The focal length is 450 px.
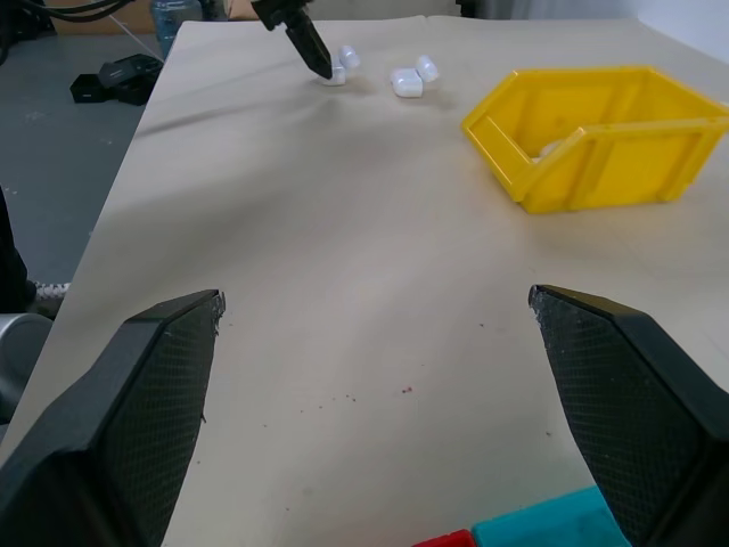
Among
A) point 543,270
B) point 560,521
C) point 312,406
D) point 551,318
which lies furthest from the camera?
point 543,270

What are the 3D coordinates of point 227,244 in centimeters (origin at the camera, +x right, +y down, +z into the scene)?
(-9.6, -2.0, 32.6)

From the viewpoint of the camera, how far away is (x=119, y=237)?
33.1cm

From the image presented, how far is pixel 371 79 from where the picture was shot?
0.549 metres

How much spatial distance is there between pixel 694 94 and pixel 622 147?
0.390 feet

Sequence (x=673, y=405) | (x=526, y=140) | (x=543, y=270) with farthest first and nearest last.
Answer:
(x=526, y=140) → (x=543, y=270) → (x=673, y=405)

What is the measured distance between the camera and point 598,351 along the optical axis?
0.252ft

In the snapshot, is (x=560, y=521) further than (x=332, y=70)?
No

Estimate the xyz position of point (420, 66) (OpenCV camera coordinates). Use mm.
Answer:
(70, -237, 519)

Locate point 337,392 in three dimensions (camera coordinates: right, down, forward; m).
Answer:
(-0.012, 0.064, 0.241)

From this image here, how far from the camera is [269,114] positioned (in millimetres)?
480

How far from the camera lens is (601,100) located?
0.421 metres

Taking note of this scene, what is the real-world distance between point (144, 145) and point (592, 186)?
400 millimetres

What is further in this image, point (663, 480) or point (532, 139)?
point (532, 139)

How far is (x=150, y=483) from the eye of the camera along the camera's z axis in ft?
0.215

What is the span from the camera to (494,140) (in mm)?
371

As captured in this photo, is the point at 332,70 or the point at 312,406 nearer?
the point at 312,406

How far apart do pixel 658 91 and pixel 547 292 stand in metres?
0.417

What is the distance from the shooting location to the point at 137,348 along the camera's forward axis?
0.223 ft

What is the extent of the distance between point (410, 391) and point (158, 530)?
184 millimetres

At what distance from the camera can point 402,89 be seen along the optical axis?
50.7cm

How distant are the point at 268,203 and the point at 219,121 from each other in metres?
0.165

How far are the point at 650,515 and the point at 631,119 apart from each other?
46.2 centimetres
